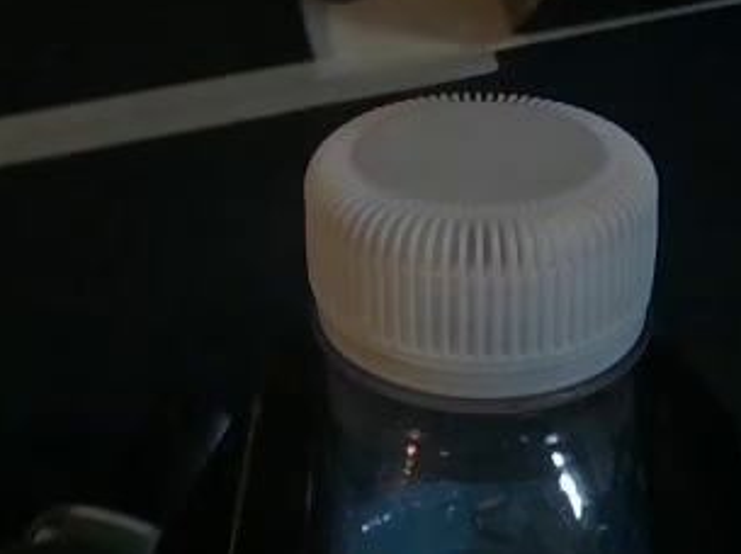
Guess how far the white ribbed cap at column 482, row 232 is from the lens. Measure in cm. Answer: approx. 6.8 centimeters
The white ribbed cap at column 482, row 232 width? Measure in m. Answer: approx. 0.027 meters
